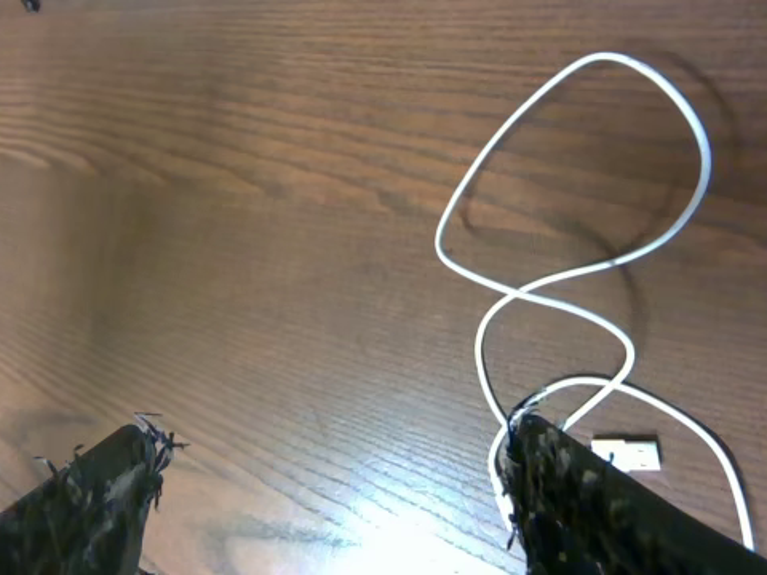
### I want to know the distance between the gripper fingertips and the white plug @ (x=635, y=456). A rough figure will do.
20 cm

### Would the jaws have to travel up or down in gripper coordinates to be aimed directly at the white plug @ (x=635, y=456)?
down

